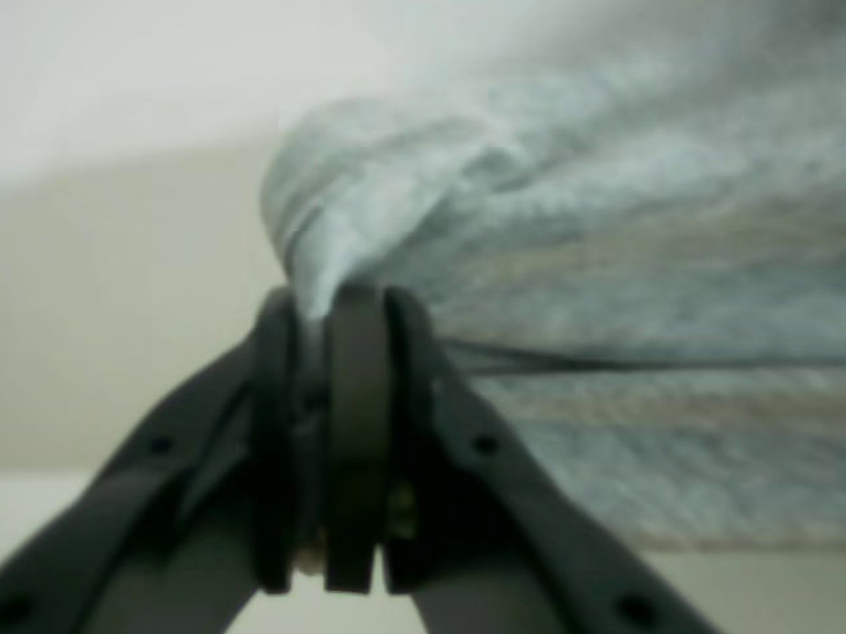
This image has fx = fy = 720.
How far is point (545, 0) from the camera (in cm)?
18.2
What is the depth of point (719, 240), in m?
0.159
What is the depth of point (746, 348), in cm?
15.9
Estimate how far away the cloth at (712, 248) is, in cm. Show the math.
Actual size ≈ 12.5 cm
Endpoints: (712, 16), (712, 546)
Size in pixels = 546 - 16 = 530 px
Depth = focal length * actual size / size in pixels = 720 * 12.5 / 530 = 17.0 cm
